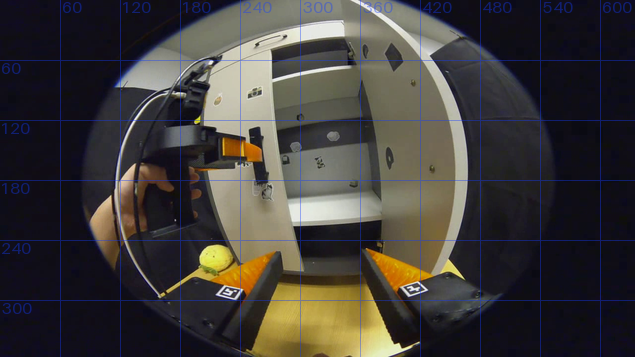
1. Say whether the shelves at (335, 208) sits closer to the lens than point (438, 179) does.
no
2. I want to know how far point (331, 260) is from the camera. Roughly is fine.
approximately 48 cm
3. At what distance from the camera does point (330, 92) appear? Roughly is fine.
approximately 52 cm
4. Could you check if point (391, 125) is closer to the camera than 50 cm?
yes
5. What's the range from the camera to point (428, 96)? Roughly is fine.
approximately 9 cm
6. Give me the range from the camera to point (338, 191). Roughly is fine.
approximately 66 cm
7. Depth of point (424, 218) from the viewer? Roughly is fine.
approximately 14 cm
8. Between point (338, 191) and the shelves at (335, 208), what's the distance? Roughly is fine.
approximately 19 cm
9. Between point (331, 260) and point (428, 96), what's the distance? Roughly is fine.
approximately 55 cm
